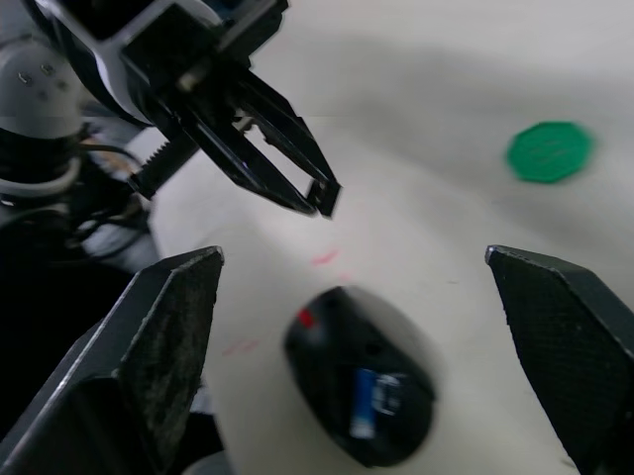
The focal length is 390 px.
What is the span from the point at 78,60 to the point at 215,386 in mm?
214

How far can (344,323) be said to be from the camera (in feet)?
0.721

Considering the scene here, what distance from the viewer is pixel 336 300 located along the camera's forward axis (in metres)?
0.235

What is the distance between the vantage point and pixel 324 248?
0.291 m

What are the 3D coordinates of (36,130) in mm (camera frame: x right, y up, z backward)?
(-171, 63, -236)

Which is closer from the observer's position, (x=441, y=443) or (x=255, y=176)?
(x=255, y=176)

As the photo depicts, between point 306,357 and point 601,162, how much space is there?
0.204m

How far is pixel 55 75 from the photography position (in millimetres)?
224

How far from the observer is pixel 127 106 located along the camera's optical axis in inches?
6.90

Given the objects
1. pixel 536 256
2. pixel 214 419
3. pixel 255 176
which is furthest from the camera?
pixel 214 419

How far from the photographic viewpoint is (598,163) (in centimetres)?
22.0

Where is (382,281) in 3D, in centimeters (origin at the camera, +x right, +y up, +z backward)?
(4.4, -3.1, -25.2)

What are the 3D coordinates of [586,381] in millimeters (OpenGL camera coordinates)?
(47, -25, -65)

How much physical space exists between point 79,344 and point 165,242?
1.191ft

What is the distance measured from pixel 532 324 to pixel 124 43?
0.557 ft

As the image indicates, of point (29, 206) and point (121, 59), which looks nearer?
point (121, 59)

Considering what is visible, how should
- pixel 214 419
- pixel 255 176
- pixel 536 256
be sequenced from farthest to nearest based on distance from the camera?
pixel 214 419 > pixel 255 176 > pixel 536 256

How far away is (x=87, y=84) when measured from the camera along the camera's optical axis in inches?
7.42

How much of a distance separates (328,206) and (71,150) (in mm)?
215

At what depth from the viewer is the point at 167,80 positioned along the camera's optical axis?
0.492 ft

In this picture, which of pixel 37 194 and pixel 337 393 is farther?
pixel 37 194

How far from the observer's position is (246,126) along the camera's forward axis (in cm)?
18.0
